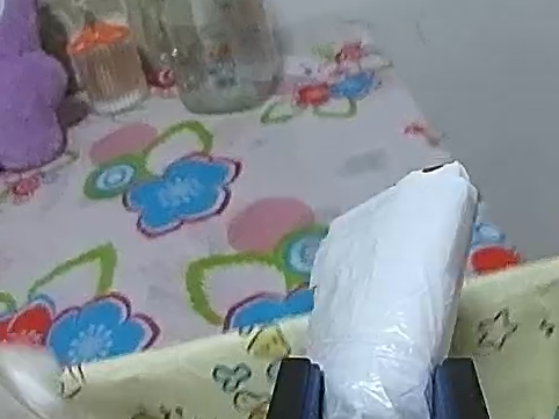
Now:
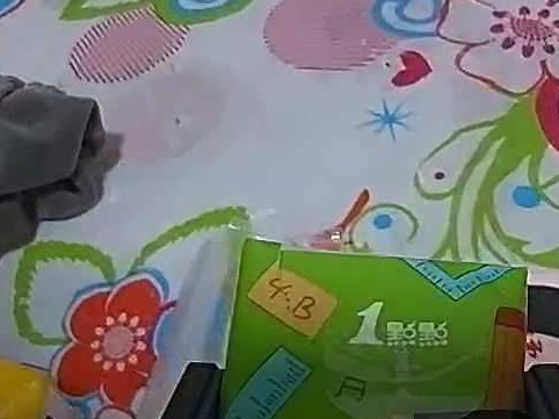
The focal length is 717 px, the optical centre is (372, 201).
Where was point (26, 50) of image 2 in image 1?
out of view
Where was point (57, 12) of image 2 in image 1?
out of view
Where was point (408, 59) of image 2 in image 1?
out of view
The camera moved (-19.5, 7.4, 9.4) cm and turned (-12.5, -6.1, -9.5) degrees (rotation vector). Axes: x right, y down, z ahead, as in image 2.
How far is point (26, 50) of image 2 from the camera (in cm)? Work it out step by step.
Same point in image 1: out of view, so can't triangulate
Depth by eye ~ 29.0 cm
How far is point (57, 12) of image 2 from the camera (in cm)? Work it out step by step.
Same point in image 1: out of view, so can't triangulate
Depth by eye ~ 31.1 cm
